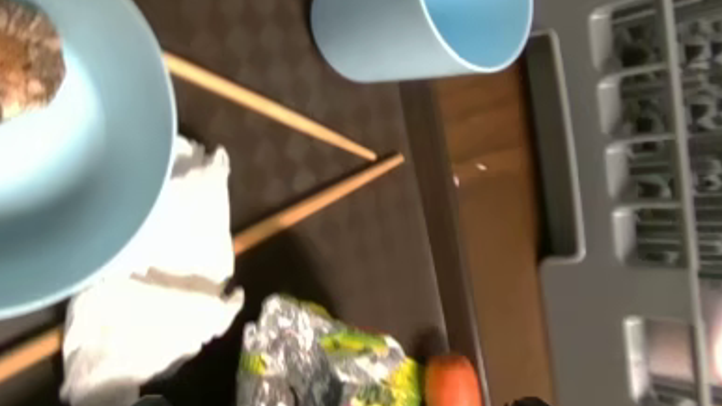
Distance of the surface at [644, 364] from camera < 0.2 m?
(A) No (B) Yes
A
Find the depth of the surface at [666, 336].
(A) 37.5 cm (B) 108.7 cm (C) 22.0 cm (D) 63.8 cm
A
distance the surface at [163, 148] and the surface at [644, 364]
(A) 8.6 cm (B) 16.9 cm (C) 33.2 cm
C
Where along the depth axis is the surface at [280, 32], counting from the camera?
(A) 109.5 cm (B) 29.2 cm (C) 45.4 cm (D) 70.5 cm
B
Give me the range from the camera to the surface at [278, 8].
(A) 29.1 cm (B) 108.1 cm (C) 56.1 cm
A
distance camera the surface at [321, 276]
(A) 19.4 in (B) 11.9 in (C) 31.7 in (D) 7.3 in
B
